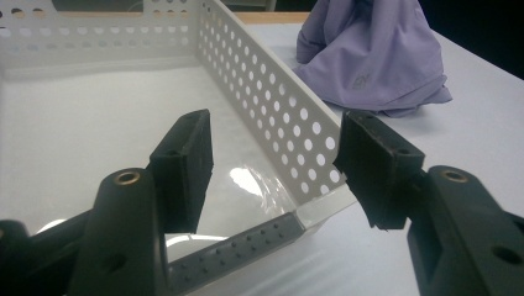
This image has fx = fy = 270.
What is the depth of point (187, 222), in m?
0.081
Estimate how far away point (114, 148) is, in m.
0.225
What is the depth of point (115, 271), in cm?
5.0
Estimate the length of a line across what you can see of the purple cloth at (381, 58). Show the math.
Real size ≈ 17.9 cm
Edges: (297, 58), (440, 58)
Size in the image = 440 − 297 = 143 px
